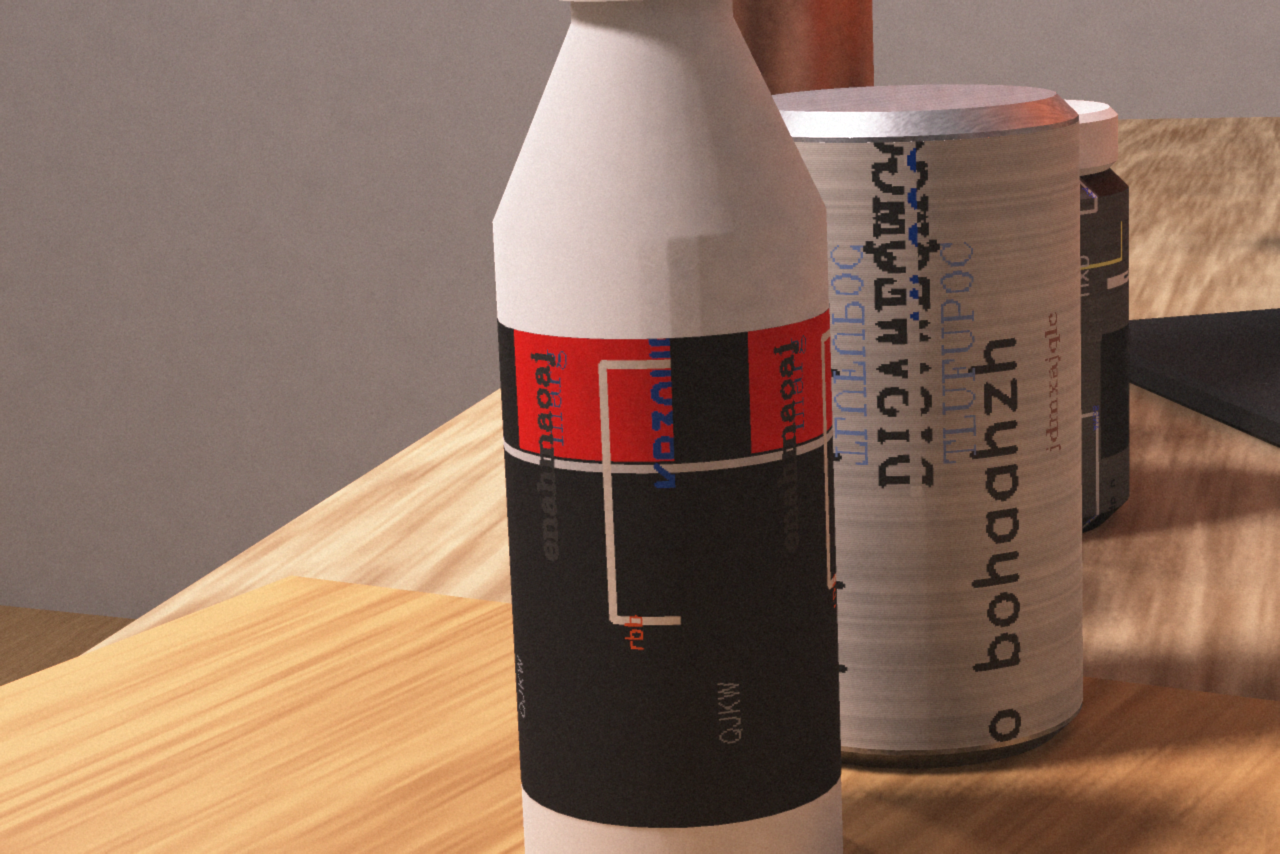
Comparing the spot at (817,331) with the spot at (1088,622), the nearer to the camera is the spot at (817,331).
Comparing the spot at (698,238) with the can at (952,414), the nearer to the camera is the spot at (698,238).
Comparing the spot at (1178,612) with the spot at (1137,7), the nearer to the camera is the spot at (1178,612).
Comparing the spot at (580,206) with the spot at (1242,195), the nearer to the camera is the spot at (580,206).
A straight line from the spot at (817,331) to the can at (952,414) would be 60 mm long.
